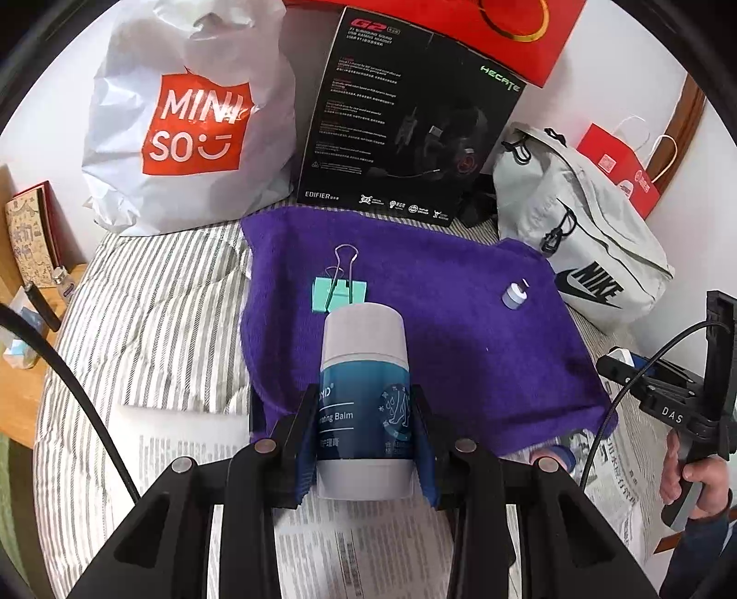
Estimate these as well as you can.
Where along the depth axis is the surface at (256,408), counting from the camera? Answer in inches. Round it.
Depth: 5 in.
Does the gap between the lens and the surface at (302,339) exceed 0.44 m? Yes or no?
No.
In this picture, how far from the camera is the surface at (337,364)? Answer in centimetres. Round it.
Around 10 cm.
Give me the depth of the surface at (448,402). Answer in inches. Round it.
Close to 8 in.
